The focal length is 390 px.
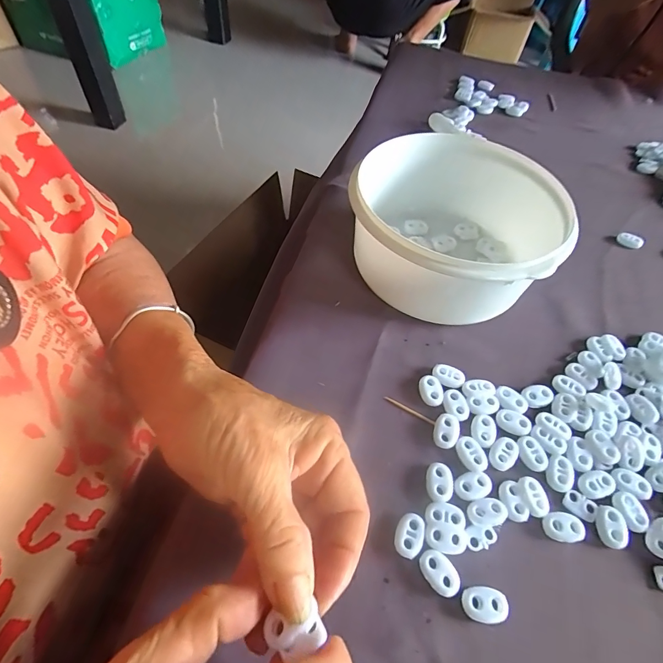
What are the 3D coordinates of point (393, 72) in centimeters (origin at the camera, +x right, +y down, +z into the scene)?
(9.7, -40.5, 61.1)

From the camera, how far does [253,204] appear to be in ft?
2.398

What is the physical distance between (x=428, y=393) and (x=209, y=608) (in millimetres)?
179

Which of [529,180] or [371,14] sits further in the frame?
[371,14]

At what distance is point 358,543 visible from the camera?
0.171 meters

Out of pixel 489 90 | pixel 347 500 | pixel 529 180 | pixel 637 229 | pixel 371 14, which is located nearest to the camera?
pixel 347 500

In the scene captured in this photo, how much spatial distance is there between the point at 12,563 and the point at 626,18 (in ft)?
3.084

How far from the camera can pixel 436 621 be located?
197 mm

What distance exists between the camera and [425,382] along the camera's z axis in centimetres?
27.4

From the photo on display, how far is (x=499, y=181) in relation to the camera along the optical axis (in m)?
0.335

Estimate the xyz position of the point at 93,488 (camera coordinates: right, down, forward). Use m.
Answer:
(-0.127, 0.084, 0.208)

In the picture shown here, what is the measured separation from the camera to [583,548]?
222mm

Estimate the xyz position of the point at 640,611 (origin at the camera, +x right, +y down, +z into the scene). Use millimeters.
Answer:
(163, 147, 205)

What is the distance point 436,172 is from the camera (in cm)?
35.0

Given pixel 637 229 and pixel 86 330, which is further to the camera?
pixel 637 229

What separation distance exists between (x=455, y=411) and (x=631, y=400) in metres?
0.127

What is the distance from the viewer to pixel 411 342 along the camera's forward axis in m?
0.299

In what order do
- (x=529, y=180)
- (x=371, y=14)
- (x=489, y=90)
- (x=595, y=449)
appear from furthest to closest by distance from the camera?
(x=371, y=14) > (x=489, y=90) > (x=529, y=180) > (x=595, y=449)

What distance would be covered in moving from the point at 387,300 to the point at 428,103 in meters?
0.387

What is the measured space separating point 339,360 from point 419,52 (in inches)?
24.57

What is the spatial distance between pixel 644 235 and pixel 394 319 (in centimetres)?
28.7

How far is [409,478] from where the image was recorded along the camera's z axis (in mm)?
239

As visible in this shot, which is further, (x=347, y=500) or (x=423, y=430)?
(x=423, y=430)
